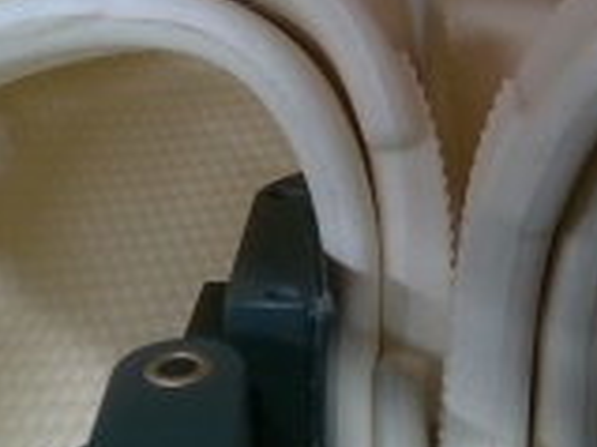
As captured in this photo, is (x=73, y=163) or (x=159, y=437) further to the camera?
(x=73, y=163)

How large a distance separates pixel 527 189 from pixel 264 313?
1.09 inches

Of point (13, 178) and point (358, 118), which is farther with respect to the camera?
point (13, 178)

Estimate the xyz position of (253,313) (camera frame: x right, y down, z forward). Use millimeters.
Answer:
(-4, 9, 80)

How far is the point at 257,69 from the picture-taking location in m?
0.089

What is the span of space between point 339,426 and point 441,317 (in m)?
0.015

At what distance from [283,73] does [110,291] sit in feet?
0.247

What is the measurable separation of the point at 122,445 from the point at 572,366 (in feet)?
0.133

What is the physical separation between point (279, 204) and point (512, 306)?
0.117 feet

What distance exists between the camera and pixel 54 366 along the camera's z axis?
14.2 centimetres

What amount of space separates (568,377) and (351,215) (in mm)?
27

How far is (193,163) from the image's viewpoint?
6.29 inches

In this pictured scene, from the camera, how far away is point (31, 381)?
0.464ft

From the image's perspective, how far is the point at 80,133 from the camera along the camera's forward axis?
167mm

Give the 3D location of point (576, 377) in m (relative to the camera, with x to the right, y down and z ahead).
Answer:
(0.026, 0.014, 0.075)

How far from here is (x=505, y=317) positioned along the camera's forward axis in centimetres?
7.5

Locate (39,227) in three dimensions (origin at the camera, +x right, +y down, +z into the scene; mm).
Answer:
(-49, 1, 162)

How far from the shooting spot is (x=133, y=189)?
0.533ft

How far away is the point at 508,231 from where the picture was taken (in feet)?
0.241

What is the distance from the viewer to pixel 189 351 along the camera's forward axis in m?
0.080

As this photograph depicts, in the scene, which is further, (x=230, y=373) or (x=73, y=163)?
(x=73, y=163)
